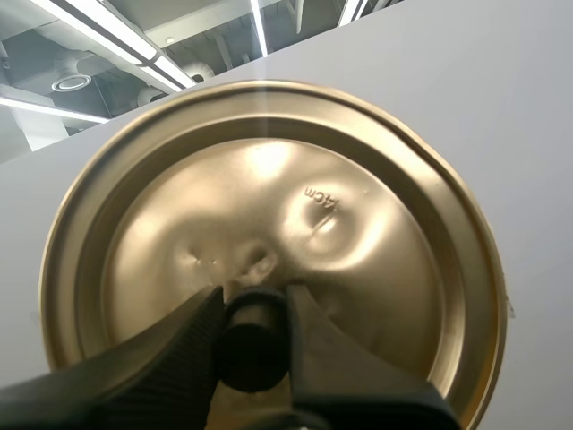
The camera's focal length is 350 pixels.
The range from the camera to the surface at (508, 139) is 321 mm.
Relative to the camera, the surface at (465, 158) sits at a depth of 321 mm.
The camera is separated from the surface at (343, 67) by 328 mm.
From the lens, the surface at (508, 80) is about 326 mm away.
